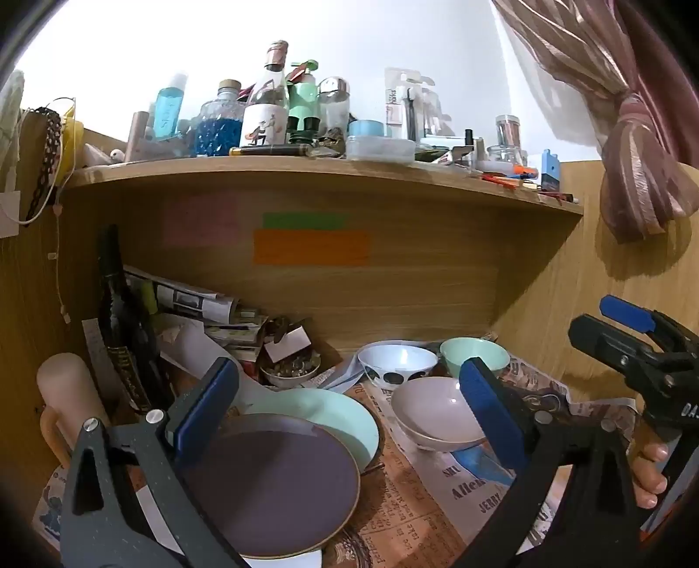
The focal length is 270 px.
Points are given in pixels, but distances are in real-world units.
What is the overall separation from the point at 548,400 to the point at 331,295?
457 millimetres

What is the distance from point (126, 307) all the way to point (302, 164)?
237mm

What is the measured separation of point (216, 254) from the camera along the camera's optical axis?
413 millimetres

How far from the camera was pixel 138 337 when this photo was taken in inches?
8.71

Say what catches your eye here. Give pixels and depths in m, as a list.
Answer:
- mint plate (332,420): 0.357 m
- purple plate (267,485): 0.222 m

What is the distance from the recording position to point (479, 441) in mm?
271

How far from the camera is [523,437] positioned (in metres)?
0.06

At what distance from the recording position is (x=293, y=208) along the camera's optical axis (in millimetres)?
418

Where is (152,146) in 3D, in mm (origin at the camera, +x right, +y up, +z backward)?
(-209, 144, -200)

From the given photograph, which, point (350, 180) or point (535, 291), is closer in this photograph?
point (350, 180)

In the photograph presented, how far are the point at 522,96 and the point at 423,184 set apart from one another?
1.655ft

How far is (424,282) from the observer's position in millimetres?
509

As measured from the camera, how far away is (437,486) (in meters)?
0.24

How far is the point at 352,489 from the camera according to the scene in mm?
211

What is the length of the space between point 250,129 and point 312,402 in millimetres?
376

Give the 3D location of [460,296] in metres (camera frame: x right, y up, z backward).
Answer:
(0.237, -0.032, -0.537)

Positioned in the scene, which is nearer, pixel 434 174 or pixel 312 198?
pixel 434 174
